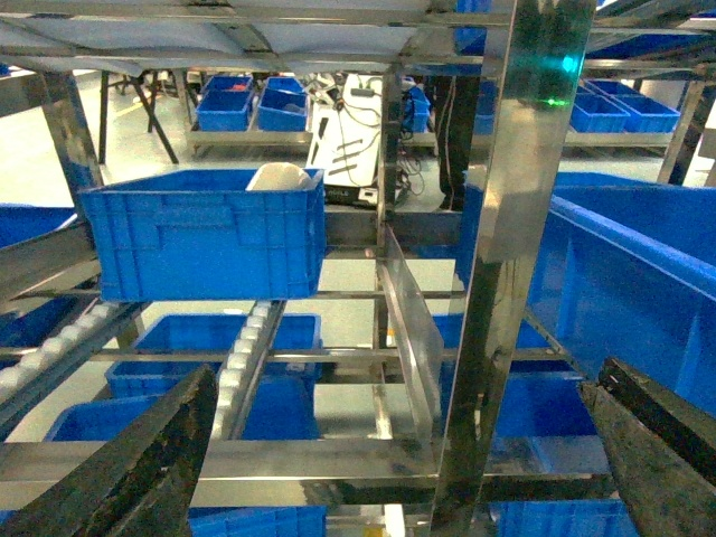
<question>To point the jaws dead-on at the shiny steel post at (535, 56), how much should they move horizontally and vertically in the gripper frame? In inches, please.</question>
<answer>Move the gripper 2.7in right and 2.1in up.</answer>
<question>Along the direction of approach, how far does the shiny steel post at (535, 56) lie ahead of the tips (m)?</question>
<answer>Around 0.158m to go.</answer>
